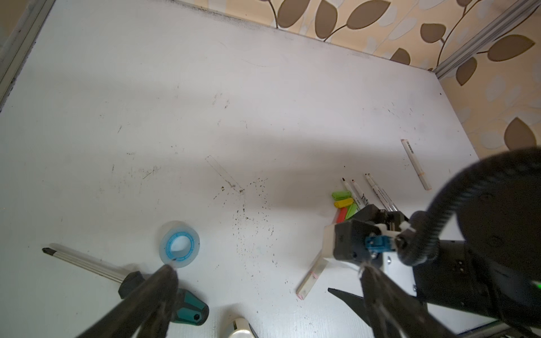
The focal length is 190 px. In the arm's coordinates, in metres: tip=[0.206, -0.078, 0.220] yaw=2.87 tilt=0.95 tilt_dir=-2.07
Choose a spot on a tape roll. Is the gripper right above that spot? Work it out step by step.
Tape roll: at (175, 256)
Going straight down, the gripper lands at: (223, 269)
Gap right in the image ≈ -0.067 m
Gap up in the image ≈ 0.017 m
Image right, in the arm's axes = (cos(yaw), sin(yaw)) = (cos(2.87), sin(2.87)) = (-0.963, 0.268)
Image up, in the arm's axes = (-sin(yaw), cos(yaw)) = (-0.268, -0.963)
Move = gap right × image right + gap up × image up = -0.067 × (-0.963, 0.268) + 0.017 × (-0.268, -0.963) = (0.060, -0.034) m
New position = tip + move = (0.206, -0.078) + (0.060, -0.034) = (0.266, -0.112) m
Distance to move = √(0.060² + (-0.034)²) = 0.069 m
Lined up (within 0.02 m)? 0.069 ≥ 0.02, so no
